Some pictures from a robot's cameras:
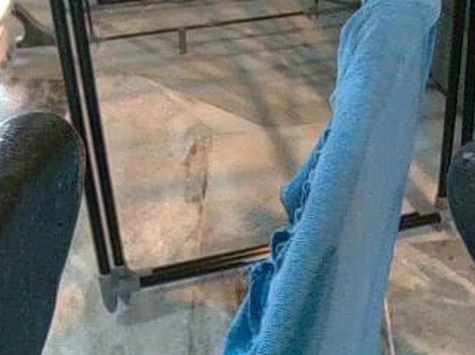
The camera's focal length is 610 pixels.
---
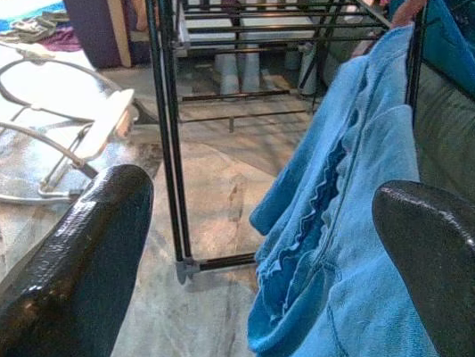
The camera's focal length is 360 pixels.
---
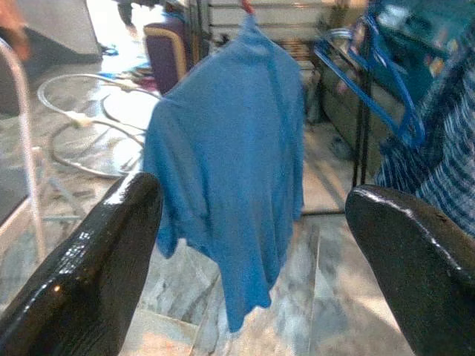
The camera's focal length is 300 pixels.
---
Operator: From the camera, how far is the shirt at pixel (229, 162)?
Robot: 42.8 cm
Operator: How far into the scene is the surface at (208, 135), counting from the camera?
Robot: 37.8 cm
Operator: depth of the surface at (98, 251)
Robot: 6.1 cm
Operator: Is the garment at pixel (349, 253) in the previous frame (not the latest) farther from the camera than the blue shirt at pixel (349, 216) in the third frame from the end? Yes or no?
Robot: yes
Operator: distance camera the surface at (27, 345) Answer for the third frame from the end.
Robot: 8.1 cm
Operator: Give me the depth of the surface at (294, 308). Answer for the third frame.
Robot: 83.8 cm
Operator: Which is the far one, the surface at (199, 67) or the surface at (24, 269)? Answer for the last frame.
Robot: the surface at (24, 269)
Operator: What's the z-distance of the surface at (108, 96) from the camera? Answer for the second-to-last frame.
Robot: 127.5 cm
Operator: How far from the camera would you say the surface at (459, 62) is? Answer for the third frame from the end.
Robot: 85.6 cm
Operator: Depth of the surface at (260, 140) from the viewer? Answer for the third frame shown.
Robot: 48.0 cm
